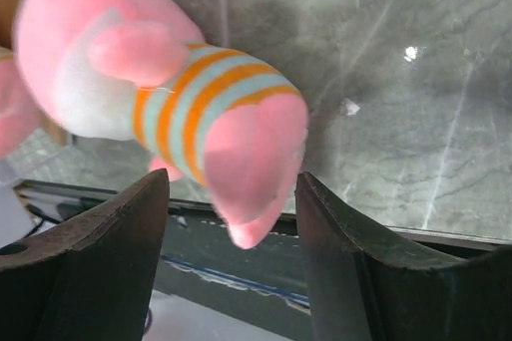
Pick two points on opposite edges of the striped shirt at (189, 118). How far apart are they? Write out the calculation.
True size ≈ 6.6 cm
Opposite edges: (153, 153), (255, 58)
Size in the image = √((255 - 153)² + (153 - 58)²) = 139 px
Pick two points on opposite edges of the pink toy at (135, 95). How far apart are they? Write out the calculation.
True size ≈ 7.6 cm
Opposite edges: (107, 137), (188, 19)
Size in the image = √((188 - 107)² + (137 - 19)²) = 143 px
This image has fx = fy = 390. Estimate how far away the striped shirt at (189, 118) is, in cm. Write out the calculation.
Distance from the camera = focal length · true size / size in the image = 390 · 6.6 / 139 = 18.5 cm
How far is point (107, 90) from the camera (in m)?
0.181
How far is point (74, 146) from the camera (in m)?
0.449
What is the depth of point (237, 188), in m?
0.150
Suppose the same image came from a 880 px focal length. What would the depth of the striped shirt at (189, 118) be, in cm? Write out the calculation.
Distance from the camera = focal length · true size / size in the image = 880 · 6.6 / 139 = 41.8 cm
